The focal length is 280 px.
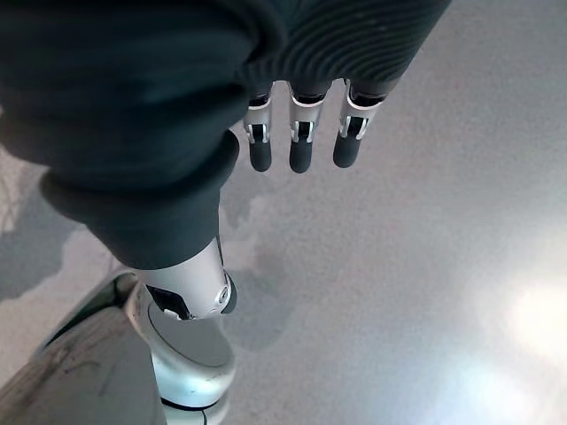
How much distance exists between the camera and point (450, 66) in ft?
1.742

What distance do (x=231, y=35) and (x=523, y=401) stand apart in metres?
0.872

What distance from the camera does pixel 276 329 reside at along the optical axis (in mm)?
519

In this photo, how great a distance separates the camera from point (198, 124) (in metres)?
0.065

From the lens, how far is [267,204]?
1.648ft

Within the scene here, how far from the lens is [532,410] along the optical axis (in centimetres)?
59.4

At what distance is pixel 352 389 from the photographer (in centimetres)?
54.3

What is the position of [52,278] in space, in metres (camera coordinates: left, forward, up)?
(0.382, 0.495, -0.094)

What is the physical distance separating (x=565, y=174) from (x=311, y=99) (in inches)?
28.52

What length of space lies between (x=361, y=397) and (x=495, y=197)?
472mm

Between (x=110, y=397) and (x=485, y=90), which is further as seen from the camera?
(x=485, y=90)

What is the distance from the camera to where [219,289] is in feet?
0.464

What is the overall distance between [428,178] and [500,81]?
244mm

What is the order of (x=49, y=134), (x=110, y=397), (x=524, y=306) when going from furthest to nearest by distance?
(x=524, y=306)
(x=110, y=397)
(x=49, y=134)

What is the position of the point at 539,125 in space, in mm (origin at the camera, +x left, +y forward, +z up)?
(-543, 560, 202)

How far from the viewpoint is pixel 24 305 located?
1.610ft

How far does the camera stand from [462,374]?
1.866ft

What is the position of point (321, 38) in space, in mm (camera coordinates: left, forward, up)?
(-13, 72, 48)

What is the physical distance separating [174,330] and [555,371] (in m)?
0.828

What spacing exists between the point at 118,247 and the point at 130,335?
111mm

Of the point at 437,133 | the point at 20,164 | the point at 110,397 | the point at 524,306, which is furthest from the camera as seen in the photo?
the point at 524,306

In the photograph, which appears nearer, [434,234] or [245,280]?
[245,280]

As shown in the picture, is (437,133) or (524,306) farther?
(524,306)
